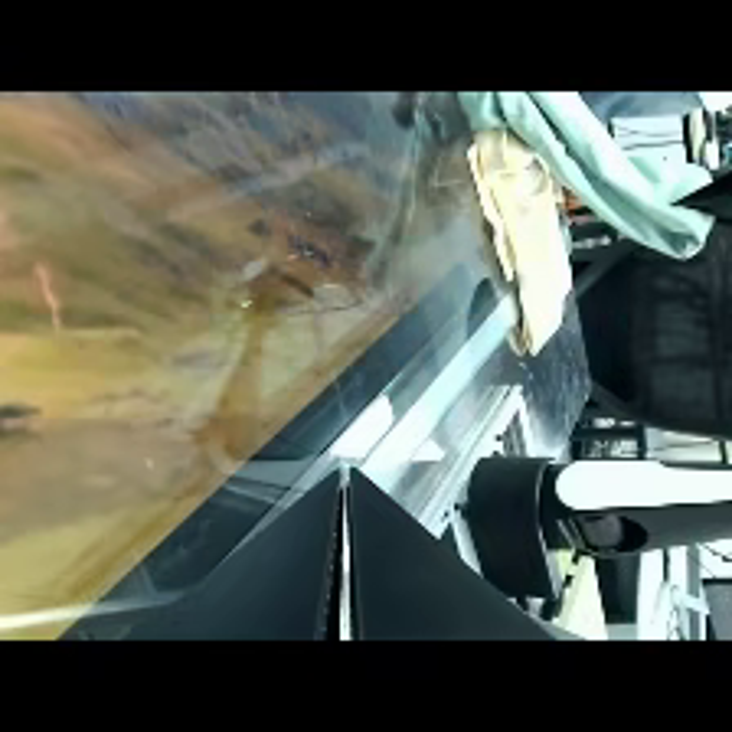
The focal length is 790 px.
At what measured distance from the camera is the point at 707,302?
5.269 ft

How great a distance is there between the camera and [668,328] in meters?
1.663

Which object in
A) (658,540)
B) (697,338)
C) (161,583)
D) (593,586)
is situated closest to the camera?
(161,583)

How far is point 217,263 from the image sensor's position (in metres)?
0.523

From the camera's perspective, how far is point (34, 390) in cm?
40.1

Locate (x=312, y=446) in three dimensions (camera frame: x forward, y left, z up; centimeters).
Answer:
(61.2, 2.3, -5.3)

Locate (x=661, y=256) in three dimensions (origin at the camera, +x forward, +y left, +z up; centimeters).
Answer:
(163.3, -66.7, 25.5)

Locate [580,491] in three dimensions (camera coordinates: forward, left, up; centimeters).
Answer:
(71.3, -21.7, -10.3)

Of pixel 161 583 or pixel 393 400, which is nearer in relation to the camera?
pixel 161 583

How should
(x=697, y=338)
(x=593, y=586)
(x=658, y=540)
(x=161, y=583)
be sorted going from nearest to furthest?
1. (x=161, y=583)
2. (x=658, y=540)
3. (x=593, y=586)
4. (x=697, y=338)

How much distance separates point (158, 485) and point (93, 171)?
186 mm

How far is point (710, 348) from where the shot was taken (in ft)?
5.333

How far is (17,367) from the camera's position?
394 mm

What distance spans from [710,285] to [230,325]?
1.353m

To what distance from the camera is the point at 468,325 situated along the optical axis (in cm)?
86.3

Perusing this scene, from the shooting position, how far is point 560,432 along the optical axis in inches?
44.13

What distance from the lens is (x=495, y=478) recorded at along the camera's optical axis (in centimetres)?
76.4

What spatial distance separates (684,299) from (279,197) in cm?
129.2

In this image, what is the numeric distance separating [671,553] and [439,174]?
4.054 ft

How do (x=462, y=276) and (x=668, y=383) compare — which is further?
(x=668, y=383)

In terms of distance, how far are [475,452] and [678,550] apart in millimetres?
1183

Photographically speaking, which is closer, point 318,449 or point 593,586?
point 318,449

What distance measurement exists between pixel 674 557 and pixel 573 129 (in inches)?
49.14
